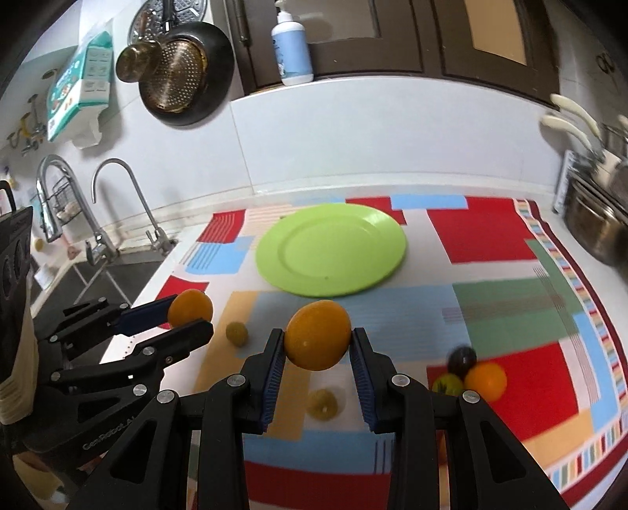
what depth is the spot at column 272, row 132 at
Give it in centimetres. Round it.
39 cm.
Distance of the spot at column 475, row 212 from the lens (centimetres)? Round it.
37 cm.
How far is the spot at column 424, row 201 away from the spot at column 157, row 308 (centimetres)? Round it.
44 cm.
